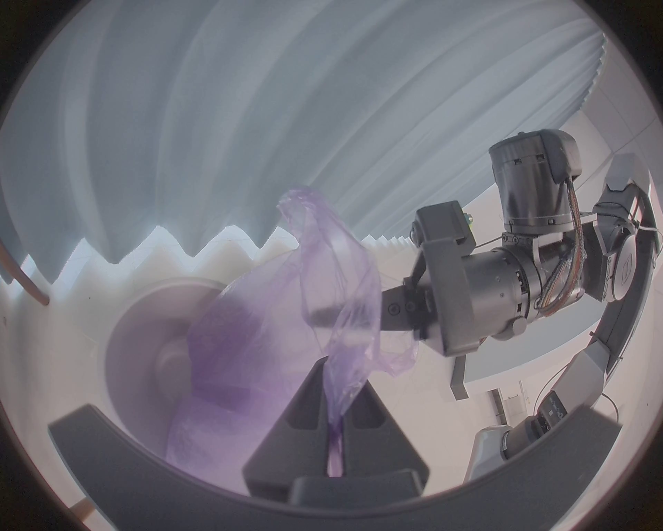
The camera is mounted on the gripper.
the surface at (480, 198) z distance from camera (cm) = 143.7
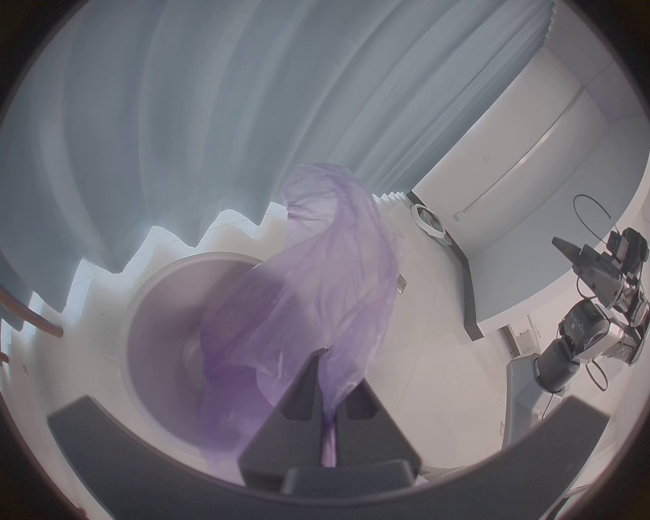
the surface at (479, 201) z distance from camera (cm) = 147.1
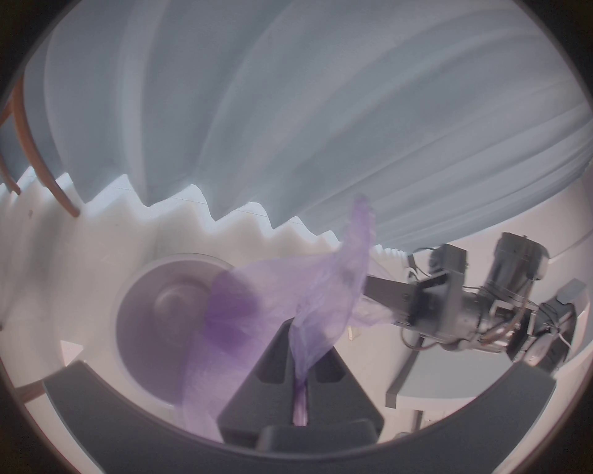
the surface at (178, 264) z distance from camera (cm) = 19.6
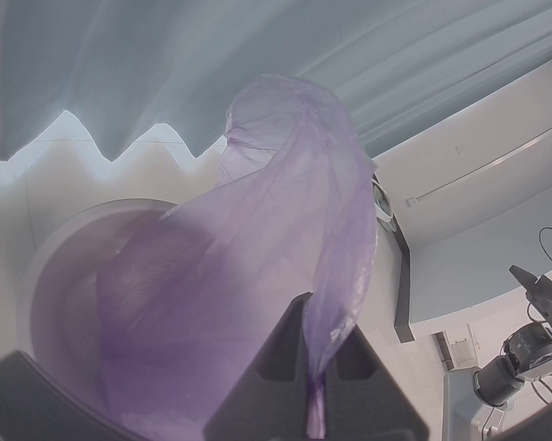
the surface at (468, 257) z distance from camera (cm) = 130.0
